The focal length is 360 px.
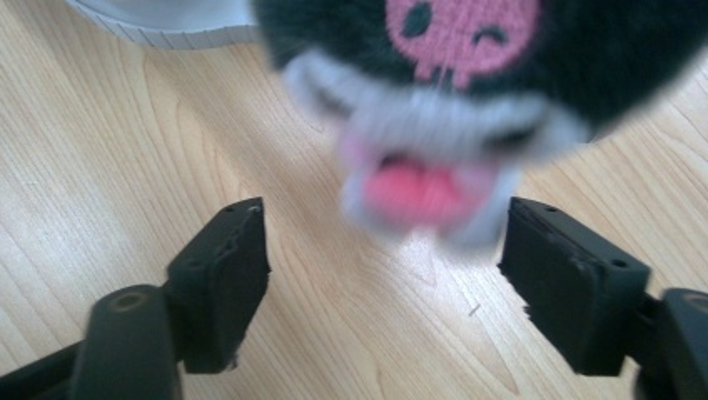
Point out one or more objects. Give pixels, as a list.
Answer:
- plush toy (434, 107)

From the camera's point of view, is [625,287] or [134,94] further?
[134,94]

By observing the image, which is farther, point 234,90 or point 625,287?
point 234,90

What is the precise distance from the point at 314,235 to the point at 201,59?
0.359 ft

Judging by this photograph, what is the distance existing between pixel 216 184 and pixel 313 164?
50 mm

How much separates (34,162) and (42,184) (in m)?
0.01

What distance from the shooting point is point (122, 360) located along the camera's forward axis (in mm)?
52

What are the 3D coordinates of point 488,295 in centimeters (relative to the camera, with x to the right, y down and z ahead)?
(7.1, 5.1, 19.1)

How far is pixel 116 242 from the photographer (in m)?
0.18

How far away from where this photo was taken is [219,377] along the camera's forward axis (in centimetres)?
17.7

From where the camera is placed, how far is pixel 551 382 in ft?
0.62

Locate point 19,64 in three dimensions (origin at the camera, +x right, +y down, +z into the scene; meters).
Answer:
(-0.167, -0.068, 0.181)

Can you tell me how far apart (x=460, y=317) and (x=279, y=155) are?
0.13 meters

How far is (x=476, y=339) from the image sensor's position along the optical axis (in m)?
0.19

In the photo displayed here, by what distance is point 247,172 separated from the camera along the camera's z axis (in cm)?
18.6

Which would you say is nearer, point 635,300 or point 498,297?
point 635,300

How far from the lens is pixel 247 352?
0.18 m

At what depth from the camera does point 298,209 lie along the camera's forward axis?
18.6 cm
